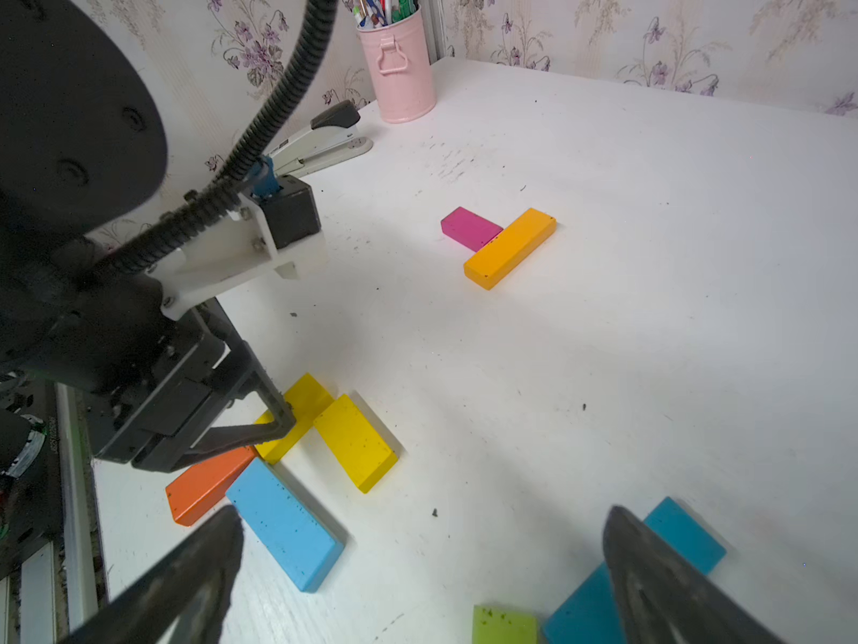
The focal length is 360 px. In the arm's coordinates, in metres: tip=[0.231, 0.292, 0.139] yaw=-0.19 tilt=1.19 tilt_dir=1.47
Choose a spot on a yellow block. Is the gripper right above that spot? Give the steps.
Yellow block: at (531, 229)
Going straight down, the gripper lands at: (470, 592)
Error right in the image ≈ 0.082 m
Error up in the image ≈ 0.250 m
Image right, in the arm's axes = (cos(yaw), sin(yaw)) = (cos(-0.19), sin(-0.19)) = (0.982, -0.189)
Image up, in the arm's axes = (-sin(yaw), cos(yaw)) = (0.189, 0.982)
Move = error right * image right + error up * image up = 0.082 * (0.982, -0.189) + 0.250 * (0.189, 0.982) = (0.128, 0.230) m
Target = tip + move = (0.231, 0.292) + (0.128, 0.230) = (0.359, 0.522) m
Distance to move = sqrt(0.128^2 + 0.230^2) = 0.263 m
Lined up (within 0.02 m)? 0.263 >= 0.02, so no
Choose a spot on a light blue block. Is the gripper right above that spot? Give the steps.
Light blue block: at (302, 546)
Going straight down, the gripper lands at: (470, 592)
Error right in the image ≈ -0.095 m
Error up in the image ≈ 0.021 m
Image right, in the arm's axes = (cos(yaw), sin(yaw)) = (cos(-0.19), sin(-0.19)) = (0.982, -0.189)
Image up, in the arm's axes = (-sin(yaw), cos(yaw)) = (0.189, 0.982)
Move = error right * image right + error up * image up = -0.095 * (0.982, -0.189) + 0.021 * (0.189, 0.982) = (-0.089, 0.039) m
Target = tip + move = (0.231, 0.292) + (-0.089, 0.039) = (0.142, 0.331) m
Distance to move = sqrt((-0.089)^2 + 0.039^2) = 0.097 m
Lined up (within 0.02 m)? 0.097 >= 0.02, so no
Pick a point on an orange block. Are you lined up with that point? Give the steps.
Orange block: at (202, 484)
Going straight down, the gripper lands at: (470, 592)
Error right in the image ≈ -0.177 m
Error up in the image ≈ 0.060 m
Image right, in the arm's axes = (cos(yaw), sin(yaw)) = (cos(-0.19), sin(-0.19)) = (0.982, -0.189)
Image up, in the arm's axes = (-sin(yaw), cos(yaw)) = (0.189, 0.982)
Move = error right * image right + error up * image up = -0.177 * (0.982, -0.189) + 0.060 * (0.189, 0.982) = (-0.162, 0.092) m
Target = tip + move = (0.231, 0.292) + (-0.162, 0.092) = (0.069, 0.384) m
Distance to move = sqrt((-0.162)^2 + 0.092^2) = 0.186 m
Lined up (within 0.02 m)? 0.186 >= 0.02, so no
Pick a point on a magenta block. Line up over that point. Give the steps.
Magenta block: at (463, 224)
Going straight down, the gripper lands at: (470, 592)
Error right in the image ≈ 0.022 m
Error up in the image ≈ 0.275 m
Image right, in the arm's axes = (cos(yaw), sin(yaw)) = (cos(-0.19), sin(-0.19)) = (0.982, -0.189)
Image up, in the arm's axes = (-sin(yaw), cos(yaw)) = (0.189, 0.982)
Move = error right * image right + error up * image up = 0.022 * (0.982, -0.189) + 0.275 * (0.189, 0.982) = (0.074, 0.266) m
Target = tip + move = (0.231, 0.292) + (0.074, 0.266) = (0.305, 0.558) m
Distance to move = sqrt(0.074^2 + 0.266^2) = 0.276 m
Lined up already (within 0.02 m)? 0.276 >= 0.02, so no
